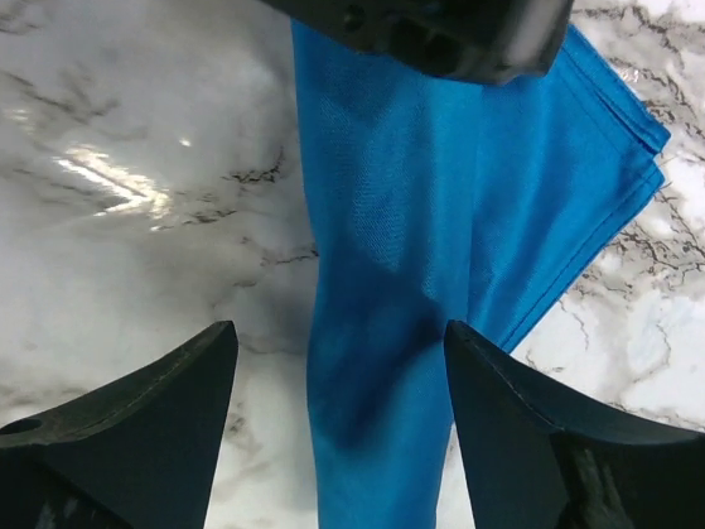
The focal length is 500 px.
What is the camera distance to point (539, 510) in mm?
72

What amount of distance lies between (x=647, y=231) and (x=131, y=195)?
19.1 centimetres

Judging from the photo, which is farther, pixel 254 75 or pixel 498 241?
pixel 498 241

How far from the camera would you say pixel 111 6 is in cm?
14.1

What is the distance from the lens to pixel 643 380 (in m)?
0.219

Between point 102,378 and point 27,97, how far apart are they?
0.096 m

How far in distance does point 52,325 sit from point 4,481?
0.438 feet

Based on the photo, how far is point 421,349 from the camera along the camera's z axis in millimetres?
163

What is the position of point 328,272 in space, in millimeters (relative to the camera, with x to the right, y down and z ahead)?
(-8, 2, 160)

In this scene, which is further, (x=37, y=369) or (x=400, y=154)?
(x=37, y=369)

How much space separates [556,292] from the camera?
0.628 feet

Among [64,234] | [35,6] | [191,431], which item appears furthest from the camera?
[64,234]

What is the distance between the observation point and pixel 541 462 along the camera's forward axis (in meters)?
0.071

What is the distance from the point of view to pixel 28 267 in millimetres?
162

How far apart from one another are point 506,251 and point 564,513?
12.8 cm

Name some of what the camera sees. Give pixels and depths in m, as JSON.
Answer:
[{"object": "napkin", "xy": [431, 178], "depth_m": 0.150}]

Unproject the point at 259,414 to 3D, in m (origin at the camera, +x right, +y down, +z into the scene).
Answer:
(-0.037, 0.059, 0.194)

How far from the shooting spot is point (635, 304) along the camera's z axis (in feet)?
0.671
